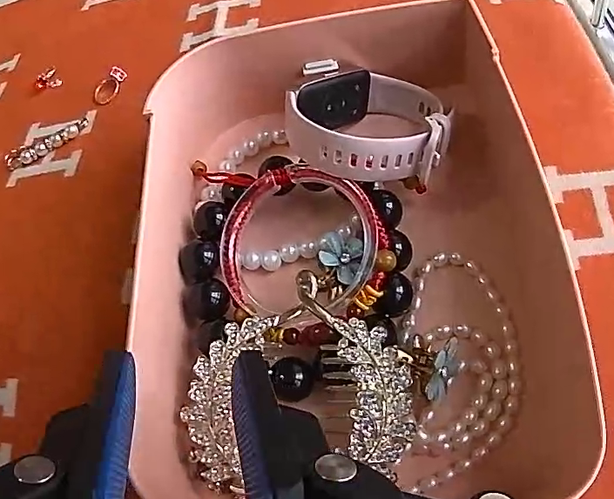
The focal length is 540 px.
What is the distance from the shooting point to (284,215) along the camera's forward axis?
0.208 meters

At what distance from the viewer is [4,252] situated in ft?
0.758

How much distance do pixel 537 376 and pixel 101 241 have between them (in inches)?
7.25

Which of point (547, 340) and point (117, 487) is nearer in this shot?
point (117, 487)

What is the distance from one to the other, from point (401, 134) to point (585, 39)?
12.3cm

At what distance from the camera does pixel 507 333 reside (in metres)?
0.172

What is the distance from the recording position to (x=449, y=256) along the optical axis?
0.619 feet

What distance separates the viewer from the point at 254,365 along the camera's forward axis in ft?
0.356

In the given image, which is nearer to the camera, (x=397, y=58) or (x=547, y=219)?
(x=547, y=219)

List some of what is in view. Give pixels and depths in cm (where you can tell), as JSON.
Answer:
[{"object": "crystal leaf hair comb", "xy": [371, 389], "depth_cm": 15.7}, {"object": "pink watch", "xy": [358, 132]}, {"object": "pink box", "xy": [529, 235], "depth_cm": 16.3}, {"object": "red bangle", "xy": [258, 198]}]

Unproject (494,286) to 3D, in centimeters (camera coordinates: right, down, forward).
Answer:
(6.7, 1.3, 18.1)

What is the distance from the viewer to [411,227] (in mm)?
200

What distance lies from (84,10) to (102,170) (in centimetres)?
16.2

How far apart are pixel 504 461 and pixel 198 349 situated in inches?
4.55

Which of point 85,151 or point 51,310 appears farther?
point 85,151

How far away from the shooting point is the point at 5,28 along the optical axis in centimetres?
34.2

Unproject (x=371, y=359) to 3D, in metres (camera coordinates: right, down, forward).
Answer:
(0.021, 0.033, 0.161)

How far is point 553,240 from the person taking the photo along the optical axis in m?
0.144
